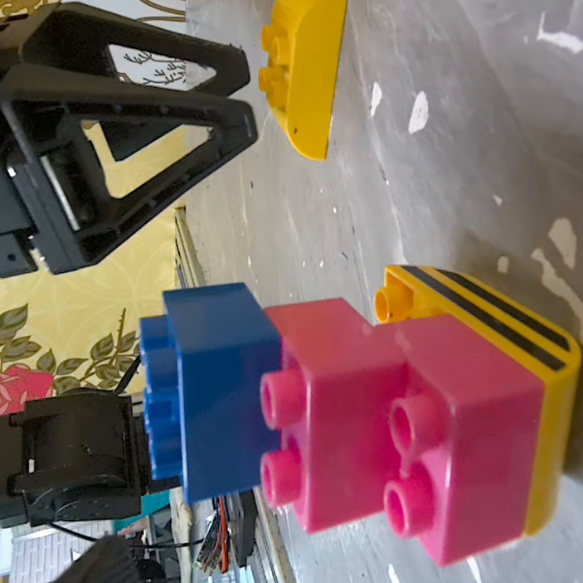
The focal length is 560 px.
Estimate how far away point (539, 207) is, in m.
0.13
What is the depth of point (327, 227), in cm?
24.2
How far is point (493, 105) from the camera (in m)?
0.14
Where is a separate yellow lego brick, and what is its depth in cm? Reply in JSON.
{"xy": [302, 41], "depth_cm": 21.0}
